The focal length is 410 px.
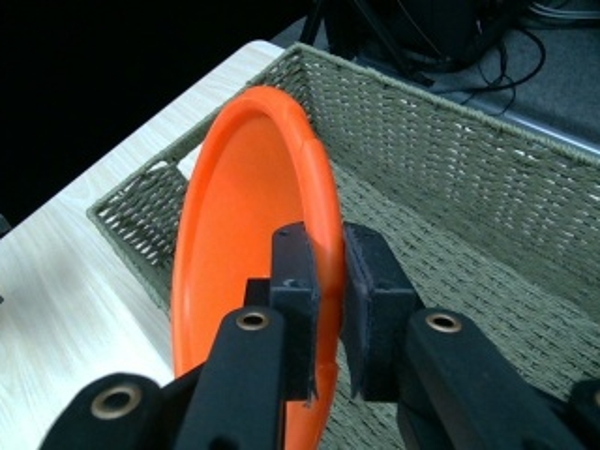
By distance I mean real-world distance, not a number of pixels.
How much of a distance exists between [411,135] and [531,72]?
136.4 centimetres

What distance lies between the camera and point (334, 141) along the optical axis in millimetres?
473

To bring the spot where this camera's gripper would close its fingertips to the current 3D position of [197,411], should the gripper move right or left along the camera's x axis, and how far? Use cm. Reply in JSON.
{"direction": "left", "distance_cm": 1.7}

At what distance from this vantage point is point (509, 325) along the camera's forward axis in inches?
12.96

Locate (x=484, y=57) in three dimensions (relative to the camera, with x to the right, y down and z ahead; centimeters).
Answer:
(68.2, -62.2, 153.1)

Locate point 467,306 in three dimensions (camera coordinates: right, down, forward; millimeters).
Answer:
(139, 68, 344)

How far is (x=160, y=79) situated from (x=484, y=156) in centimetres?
104.8

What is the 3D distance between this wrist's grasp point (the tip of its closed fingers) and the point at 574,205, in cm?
26.3

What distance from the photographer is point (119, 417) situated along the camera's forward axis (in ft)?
0.171

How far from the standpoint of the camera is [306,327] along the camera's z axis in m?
0.076

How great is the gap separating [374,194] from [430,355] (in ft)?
1.213

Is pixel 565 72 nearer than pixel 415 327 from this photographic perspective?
No

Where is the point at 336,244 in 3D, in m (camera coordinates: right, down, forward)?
(0.008, 0.004, 0.093)

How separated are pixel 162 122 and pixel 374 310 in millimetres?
580

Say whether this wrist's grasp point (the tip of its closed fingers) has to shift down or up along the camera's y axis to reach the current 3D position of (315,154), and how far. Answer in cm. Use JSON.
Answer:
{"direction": "up", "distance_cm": 2.5}

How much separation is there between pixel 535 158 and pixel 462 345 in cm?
27.4

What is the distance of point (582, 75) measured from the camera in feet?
4.587

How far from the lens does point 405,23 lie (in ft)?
4.694

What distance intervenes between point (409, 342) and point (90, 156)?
1.179 metres

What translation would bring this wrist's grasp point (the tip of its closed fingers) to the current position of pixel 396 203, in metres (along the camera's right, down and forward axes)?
(0.092, -0.028, 0.300)

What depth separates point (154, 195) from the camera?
1.249ft

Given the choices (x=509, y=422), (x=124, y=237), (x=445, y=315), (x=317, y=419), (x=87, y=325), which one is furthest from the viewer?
(x=87, y=325)

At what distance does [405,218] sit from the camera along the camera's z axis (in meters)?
0.401

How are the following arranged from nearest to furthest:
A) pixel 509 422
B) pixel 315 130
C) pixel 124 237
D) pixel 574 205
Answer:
1. pixel 509 422
2. pixel 574 205
3. pixel 124 237
4. pixel 315 130

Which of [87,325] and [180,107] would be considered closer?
[87,325]

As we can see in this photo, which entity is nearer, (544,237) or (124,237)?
(544,237)

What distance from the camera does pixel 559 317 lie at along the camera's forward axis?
324mm
